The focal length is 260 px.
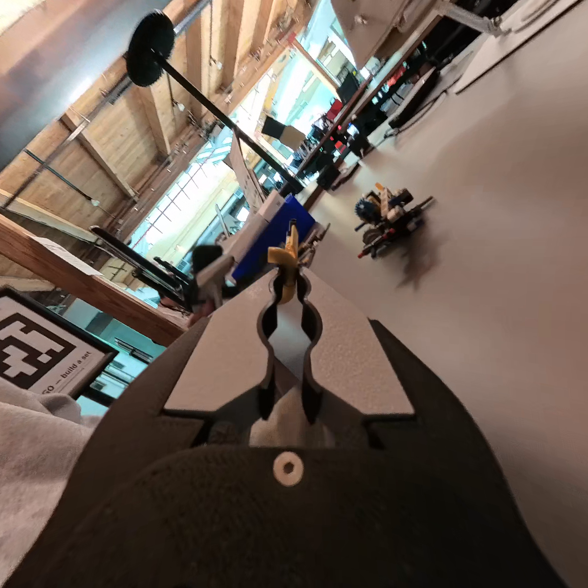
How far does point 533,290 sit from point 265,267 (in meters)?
0.598

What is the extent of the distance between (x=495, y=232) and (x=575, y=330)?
0.094 m

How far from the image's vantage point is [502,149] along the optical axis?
0.238 metres

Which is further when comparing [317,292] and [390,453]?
[317,292]

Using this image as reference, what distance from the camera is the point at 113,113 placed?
3815mm

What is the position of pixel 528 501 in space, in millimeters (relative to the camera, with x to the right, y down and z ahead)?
(88, 78, 99)

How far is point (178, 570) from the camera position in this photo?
0.039m

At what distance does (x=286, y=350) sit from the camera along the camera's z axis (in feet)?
1.171

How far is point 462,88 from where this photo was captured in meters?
0.414

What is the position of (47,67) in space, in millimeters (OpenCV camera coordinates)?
(-1758, -1621, 1791)

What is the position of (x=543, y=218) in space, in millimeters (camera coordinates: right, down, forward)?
(157, -48, 163)

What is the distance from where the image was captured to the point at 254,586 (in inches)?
1.49

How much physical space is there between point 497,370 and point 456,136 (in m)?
0.333

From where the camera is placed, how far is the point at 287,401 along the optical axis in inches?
10.99

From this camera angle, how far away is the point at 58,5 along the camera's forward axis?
1782mm

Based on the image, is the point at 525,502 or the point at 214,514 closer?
the point at 214,514

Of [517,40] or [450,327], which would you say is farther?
[517,40]

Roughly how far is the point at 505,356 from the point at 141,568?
0.162 metres

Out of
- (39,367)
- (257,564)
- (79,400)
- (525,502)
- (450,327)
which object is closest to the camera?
(257,564)

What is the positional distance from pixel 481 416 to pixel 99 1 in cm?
323.5

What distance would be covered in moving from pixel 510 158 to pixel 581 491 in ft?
0.797

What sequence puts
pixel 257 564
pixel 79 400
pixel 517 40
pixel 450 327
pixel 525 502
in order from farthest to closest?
pixel 79 400
pixel 517 40
pixel 450 327
pixel 525 502
pixel 257 564

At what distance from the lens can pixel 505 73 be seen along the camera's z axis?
1.076 ft
